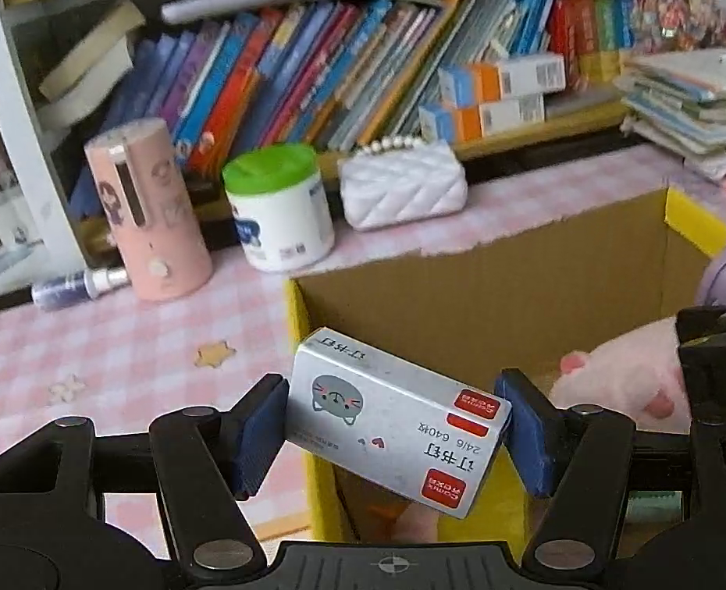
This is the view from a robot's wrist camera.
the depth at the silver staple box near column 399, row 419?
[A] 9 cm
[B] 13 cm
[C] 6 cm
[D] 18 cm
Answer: [B]
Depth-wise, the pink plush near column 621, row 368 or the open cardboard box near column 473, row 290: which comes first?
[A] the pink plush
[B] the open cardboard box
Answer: [A]
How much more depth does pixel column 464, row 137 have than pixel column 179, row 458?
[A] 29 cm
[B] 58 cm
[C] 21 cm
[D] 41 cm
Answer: [B]
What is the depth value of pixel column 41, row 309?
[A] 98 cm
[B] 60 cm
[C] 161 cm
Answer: [B]
